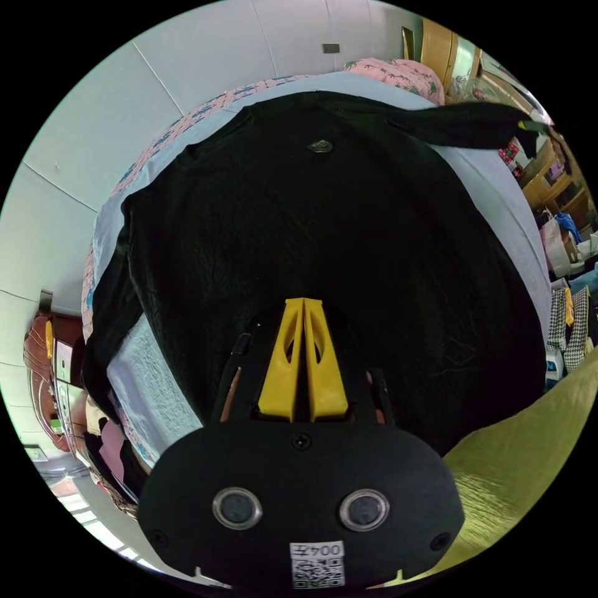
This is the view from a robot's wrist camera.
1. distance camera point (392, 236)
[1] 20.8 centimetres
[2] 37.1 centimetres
1
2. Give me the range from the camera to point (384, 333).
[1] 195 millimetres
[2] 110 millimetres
1
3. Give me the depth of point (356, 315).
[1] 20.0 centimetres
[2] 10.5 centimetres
1
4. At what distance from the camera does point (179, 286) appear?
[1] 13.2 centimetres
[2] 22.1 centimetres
2
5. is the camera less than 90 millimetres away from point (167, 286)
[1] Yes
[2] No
2
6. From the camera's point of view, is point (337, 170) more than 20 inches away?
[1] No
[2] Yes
1
